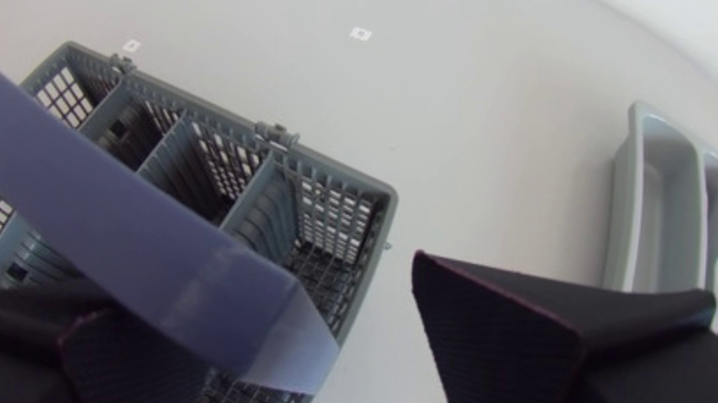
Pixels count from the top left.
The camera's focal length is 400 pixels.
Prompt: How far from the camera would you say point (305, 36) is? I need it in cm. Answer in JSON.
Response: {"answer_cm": 35.5}

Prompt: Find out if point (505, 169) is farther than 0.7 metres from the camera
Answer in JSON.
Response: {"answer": false}

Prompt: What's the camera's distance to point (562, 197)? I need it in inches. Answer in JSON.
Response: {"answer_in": 11.9}

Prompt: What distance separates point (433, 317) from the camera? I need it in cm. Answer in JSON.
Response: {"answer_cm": 10.2}

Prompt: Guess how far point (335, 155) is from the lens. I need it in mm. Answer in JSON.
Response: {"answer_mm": 301}

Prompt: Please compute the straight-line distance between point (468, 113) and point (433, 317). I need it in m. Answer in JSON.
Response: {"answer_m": 0.263}

